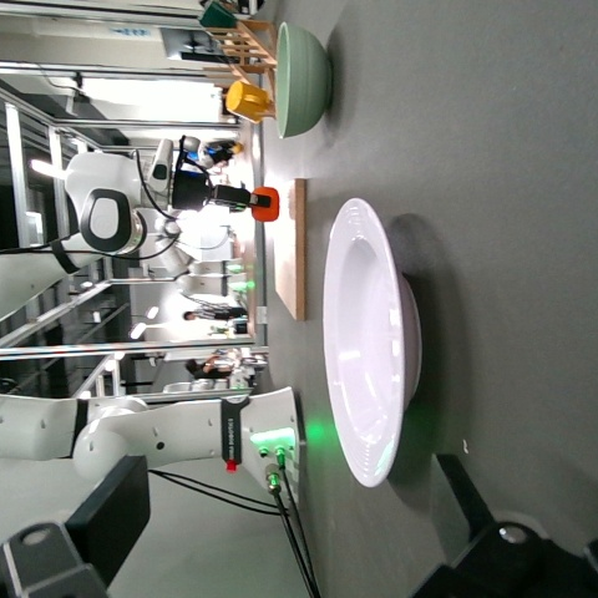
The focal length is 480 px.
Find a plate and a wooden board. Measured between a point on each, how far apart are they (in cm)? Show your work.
Plate: at (371, 323), depth ≈ 41.9 cm
Wooden board: at (290, 224), depth ≈ 85.9 cm
Offset across the image ≈ 17.9 cm
Depth offset = 85.9 − 41.9 = 44.0 cm
Distance = √(offset across the image² + depth offset²) = √(17.9² + 44.0²) = 47.5 cm
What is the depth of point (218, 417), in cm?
90.0
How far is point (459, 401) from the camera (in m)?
0.284
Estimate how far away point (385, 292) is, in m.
0.382
